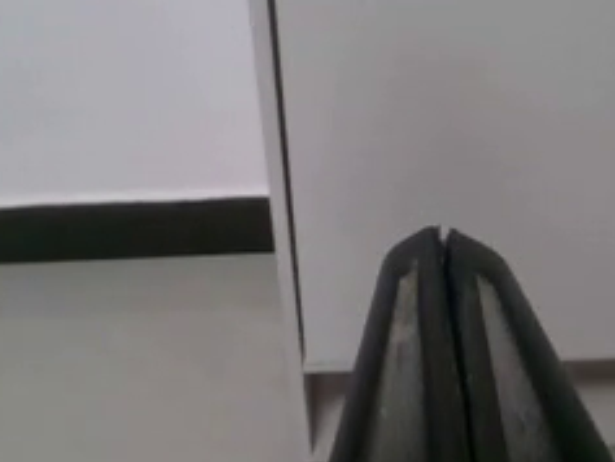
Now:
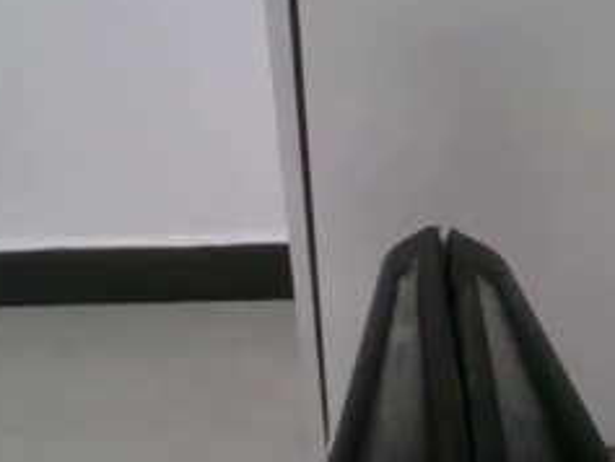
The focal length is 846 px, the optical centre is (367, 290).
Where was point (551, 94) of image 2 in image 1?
[499, 10]
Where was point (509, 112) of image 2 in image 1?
[464, 28]
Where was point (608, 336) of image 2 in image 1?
[558, 243]
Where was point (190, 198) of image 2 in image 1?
[172, 153]
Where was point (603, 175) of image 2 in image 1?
[547, 86]
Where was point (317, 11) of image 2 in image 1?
out of view
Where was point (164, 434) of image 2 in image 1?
[153, 374]
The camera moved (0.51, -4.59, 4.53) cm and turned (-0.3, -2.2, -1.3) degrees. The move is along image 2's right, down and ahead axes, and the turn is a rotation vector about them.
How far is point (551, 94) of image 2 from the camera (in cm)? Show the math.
In image 1: (499, 10)
Lens distortion: small
With the camera's turn undone = (499, 10) rotated by (0.3, 2.2, 1.3) degrees = (539, 7)
Shift in y = 7 - 94 = -87 px
Pixels from centre = 7 - 290 = -283 px
Depth = (focal length * move down - pixels from centre * move ahead) / shift = (846 * (-4.59) - (-283) * 4.53) / (-87) = (-3883.14 - (-1281.99)) / (-87) = -2601.15 / (-87) = 29.9 cm
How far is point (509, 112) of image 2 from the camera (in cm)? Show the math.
In image 1: (464, 28)
Lens distortion: small
With the camera's turn undone = (464, 28) rotated by (0.3, 2.2, 1.3) degrees = (503, 24)
Shift in y = 24 - 112 = -88 px
Pixels from centre = 24 - 290 = -266 px
Depth = (focal length * move down - pixels from centre * move ahead) / shift = (846 * (-4.59) - (-266) * 4.53) / (-88) = (-3883.14 - (-1204.98)) / (-88) = -2678.16 / (-88) = 30.4 cm
